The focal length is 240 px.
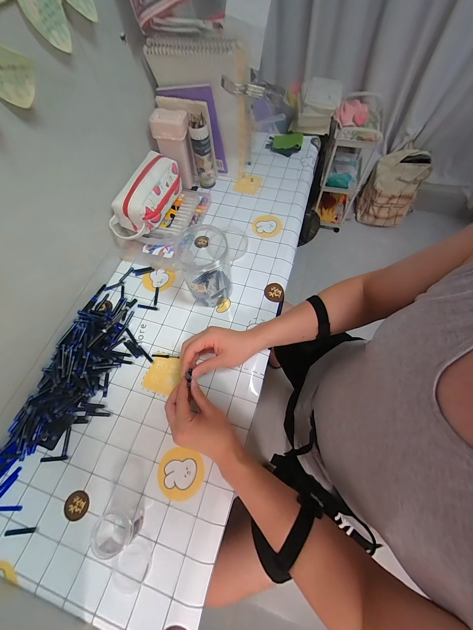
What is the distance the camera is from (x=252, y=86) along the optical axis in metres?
0.544

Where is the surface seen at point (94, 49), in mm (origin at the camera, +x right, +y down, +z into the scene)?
(-252, -473, 420)

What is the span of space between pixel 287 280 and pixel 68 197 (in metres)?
0.484

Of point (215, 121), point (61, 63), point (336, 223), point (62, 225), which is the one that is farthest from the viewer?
point (336, 223)

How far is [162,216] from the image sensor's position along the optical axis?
1.871 feet

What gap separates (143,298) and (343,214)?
1612 mm

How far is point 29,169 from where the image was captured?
14.78 inches

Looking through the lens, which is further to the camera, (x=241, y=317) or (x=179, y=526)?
(x=241, y=317)

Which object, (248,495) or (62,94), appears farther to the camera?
(62,94)

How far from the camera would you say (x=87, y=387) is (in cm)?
45.9

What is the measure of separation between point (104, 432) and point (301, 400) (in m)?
0.394

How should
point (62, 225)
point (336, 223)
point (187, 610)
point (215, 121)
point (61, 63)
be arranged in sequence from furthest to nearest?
point (336, 223)
point (215, 121)
point (62, 225)
point (61, 63)
point (187, 610)

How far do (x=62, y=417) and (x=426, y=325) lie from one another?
59.4 centimetres

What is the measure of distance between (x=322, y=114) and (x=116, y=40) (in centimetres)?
107.3

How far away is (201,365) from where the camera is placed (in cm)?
42.6

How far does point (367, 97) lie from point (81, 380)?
74.40 inches

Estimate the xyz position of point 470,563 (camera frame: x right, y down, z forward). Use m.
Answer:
(0.169, 0.180, 0.170)

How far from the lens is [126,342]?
0.505 meters

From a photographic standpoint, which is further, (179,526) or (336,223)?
(336,223)

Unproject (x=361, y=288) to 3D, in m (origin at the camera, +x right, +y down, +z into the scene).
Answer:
(0.225, -0.048, 0.425)

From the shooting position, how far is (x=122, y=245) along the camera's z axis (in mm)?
582

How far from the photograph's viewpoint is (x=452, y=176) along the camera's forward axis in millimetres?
1500

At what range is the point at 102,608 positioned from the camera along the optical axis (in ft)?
1.088
